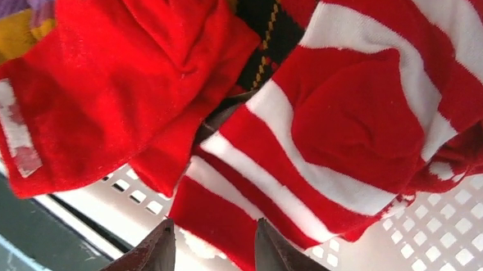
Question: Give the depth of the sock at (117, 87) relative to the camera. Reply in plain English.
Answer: I'd estimate 0.157 metres.

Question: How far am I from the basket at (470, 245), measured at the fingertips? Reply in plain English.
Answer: approx 0.126 metres

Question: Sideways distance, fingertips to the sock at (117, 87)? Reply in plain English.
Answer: Around 0.043 metres to the left.

